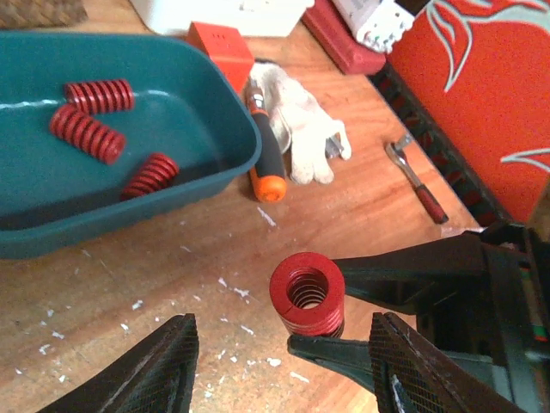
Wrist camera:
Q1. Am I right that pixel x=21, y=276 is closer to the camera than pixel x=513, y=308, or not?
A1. no

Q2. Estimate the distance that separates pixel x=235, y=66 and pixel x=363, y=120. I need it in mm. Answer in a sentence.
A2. The distance separating pixel x=235, y=66 and pixel x=363, y=120 is roughly 258 mm.

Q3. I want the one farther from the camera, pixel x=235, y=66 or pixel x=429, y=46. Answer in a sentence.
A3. In terms of distance to the camera, between pixel x=235, y=66 and pixel x=429, y=46 the larger belongs to pixel x=429, y=46.

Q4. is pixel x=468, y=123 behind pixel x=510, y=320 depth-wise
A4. yes

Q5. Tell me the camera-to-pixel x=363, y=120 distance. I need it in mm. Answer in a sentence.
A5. Pixel x=363, y=120 sits 555 mm from the camera.

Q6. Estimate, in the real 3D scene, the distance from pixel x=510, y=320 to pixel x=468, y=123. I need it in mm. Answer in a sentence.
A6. The vector from pixel x=510, y=320 to pixel x=468, y=123 has a length of 593 mm.

